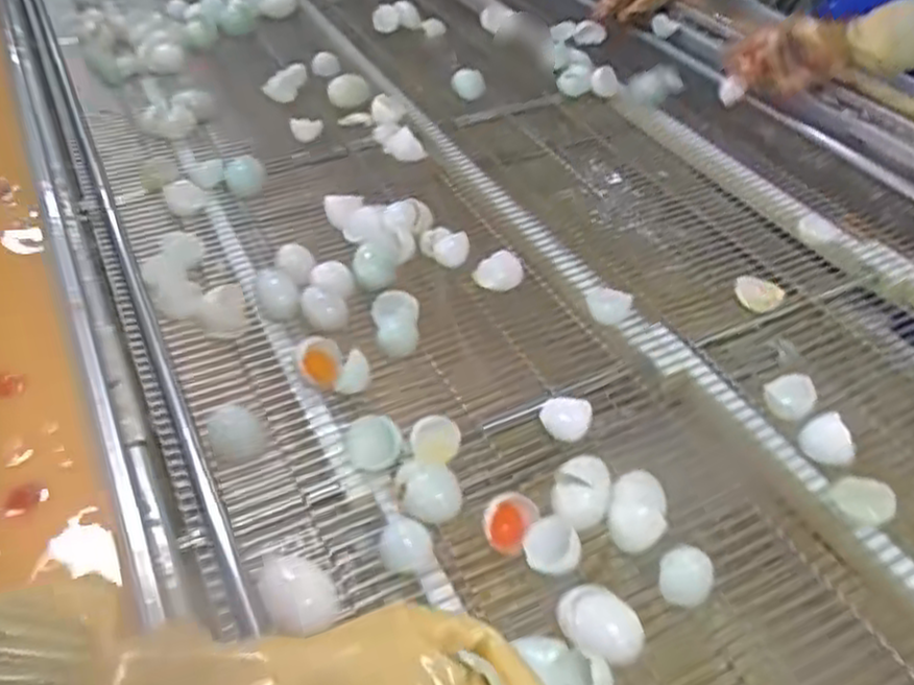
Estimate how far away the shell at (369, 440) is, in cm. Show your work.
Edges: (344, 442), (403, 442)
Real size: about 5.1 cm
Size in the image = 403 - 344 = 59 px
Focal length: about 770 px
Distance from the camera = focal length * real size / size in the image = 770 * 5.1 / 59 = 66.6 cm
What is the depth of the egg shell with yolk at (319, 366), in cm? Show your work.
Edges: (321, 336), (321, 389)
Real size: about 5.0 cm
Size in the image = 389 - 336 = 53 px
Distance from the camera = focal length * real size / size in the image = 770 * 5.0 / 53 = 72.6 cm
